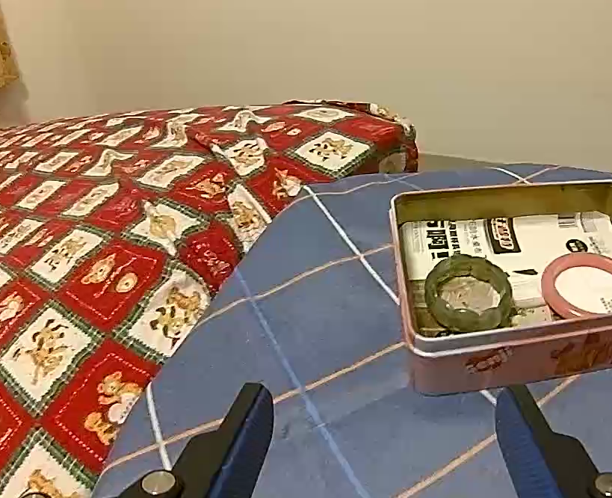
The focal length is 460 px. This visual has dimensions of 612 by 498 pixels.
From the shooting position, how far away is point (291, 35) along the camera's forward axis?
150.0 centimetres

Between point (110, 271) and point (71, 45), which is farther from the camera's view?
point (71, 45)

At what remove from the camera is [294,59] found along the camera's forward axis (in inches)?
61.07

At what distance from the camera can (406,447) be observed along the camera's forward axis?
0.740 ft

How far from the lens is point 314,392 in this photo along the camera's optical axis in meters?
0.264

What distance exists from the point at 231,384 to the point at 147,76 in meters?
1.952

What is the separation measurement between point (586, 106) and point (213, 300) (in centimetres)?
133.9

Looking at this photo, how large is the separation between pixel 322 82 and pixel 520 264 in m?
1.387

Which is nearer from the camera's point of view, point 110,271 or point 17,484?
point 17,484

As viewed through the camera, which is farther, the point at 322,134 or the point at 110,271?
the point at 322,134

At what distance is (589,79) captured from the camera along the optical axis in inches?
44.44

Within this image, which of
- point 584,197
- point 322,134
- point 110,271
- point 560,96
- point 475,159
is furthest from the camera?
point 475,159

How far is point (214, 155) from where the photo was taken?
1.833 feet

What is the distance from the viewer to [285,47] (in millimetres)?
1539

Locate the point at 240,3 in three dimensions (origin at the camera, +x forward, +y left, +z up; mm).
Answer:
(1499, 266, 888)

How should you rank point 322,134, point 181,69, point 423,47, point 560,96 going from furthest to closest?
point 181,69 → point 423,47 → point 560,96 → point 322,134

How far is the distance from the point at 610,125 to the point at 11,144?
1.743m

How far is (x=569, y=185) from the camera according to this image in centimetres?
32.2

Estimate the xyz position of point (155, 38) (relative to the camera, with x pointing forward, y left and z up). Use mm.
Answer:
(1746, 666, 887)

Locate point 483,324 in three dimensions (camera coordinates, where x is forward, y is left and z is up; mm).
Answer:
(264, -108, -46)

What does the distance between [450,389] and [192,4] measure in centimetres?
177.2

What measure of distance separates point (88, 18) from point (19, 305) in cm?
200.6

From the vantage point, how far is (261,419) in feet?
0.339
